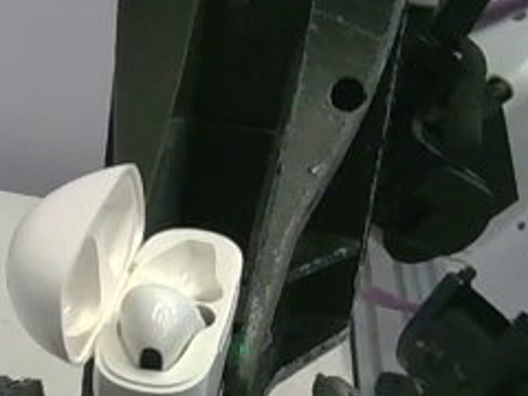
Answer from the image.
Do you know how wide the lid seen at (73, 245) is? 2.1 centimeters
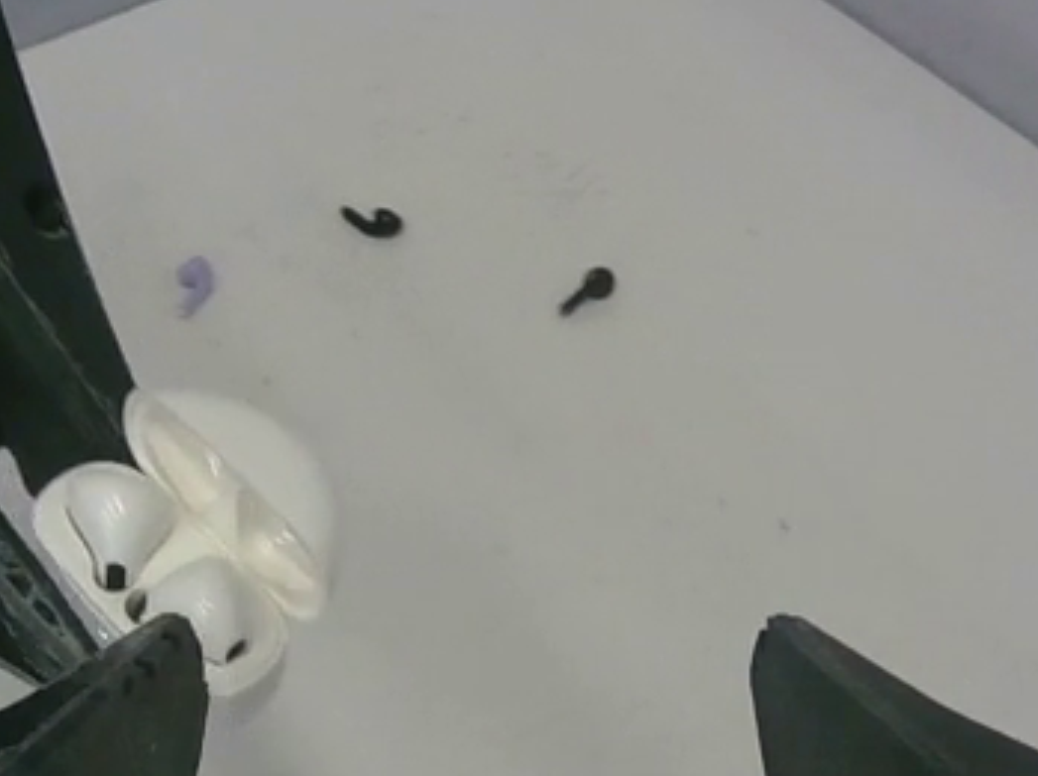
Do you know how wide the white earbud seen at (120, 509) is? 1.5 centimeters
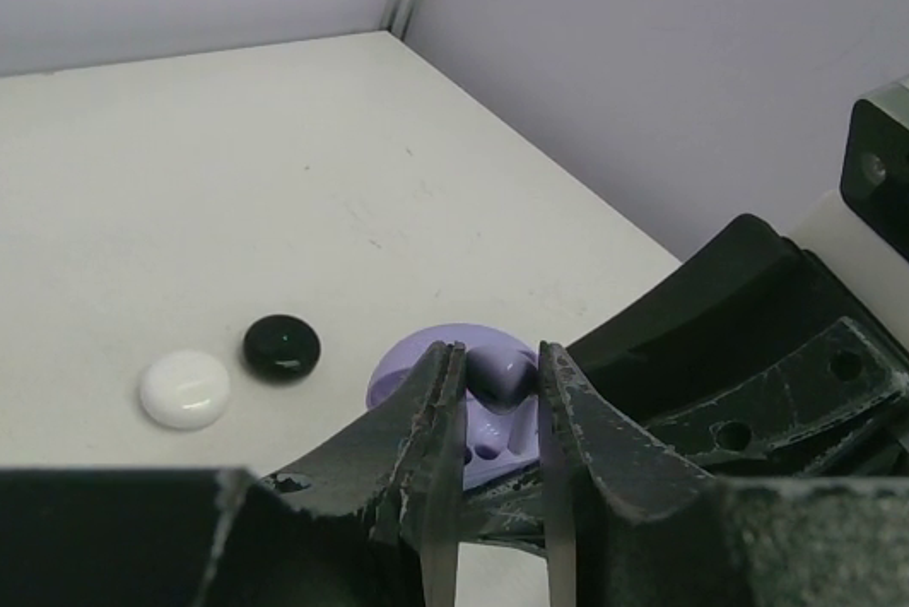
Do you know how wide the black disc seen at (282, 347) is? 4.7 centimeters
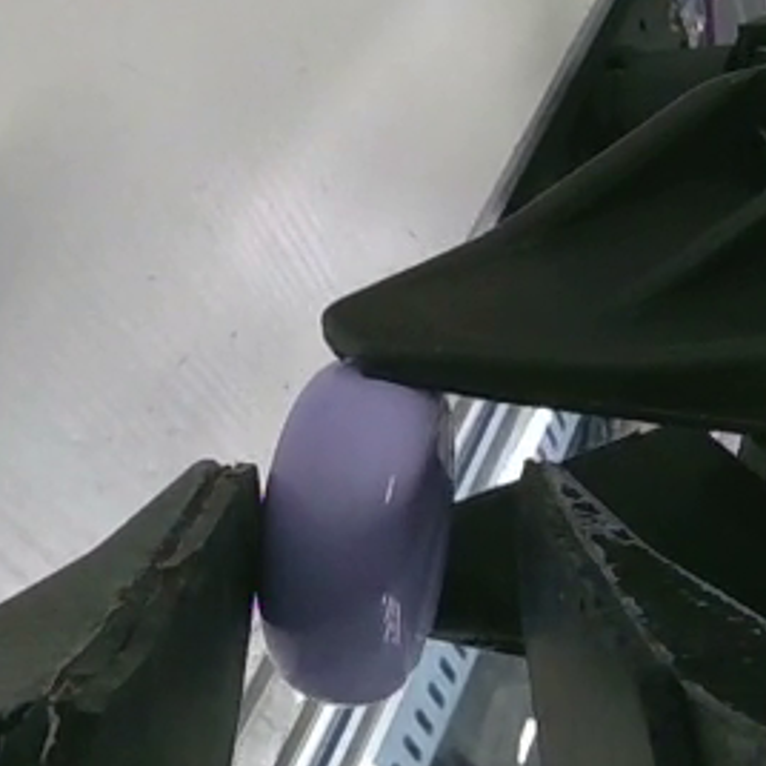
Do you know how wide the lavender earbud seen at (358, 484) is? 2.4 centimeters
